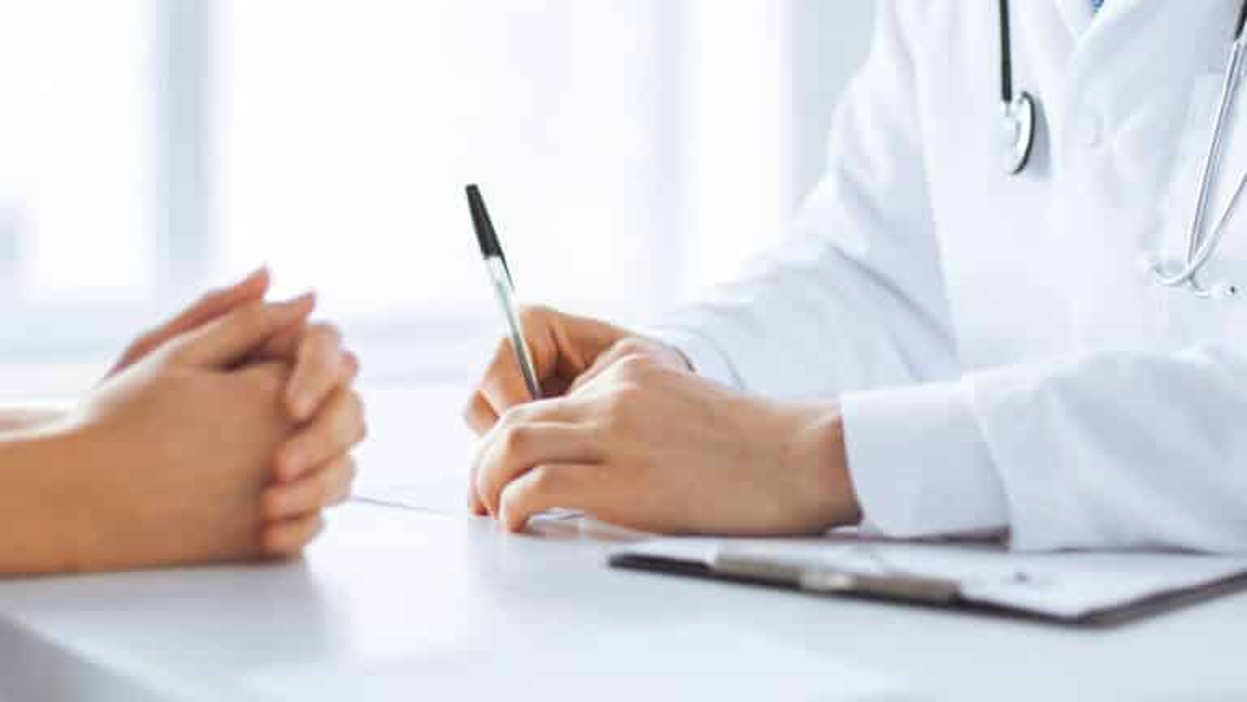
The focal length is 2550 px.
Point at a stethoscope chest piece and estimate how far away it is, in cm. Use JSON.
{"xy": [1017, 132], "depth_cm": 132.1}
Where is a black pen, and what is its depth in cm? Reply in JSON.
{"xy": [502, 286], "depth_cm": 121.0}
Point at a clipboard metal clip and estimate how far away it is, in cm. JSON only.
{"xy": [837, 579], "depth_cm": 91.8}
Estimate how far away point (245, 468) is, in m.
0.978
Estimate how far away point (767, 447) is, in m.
1.054
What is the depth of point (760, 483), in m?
1.043
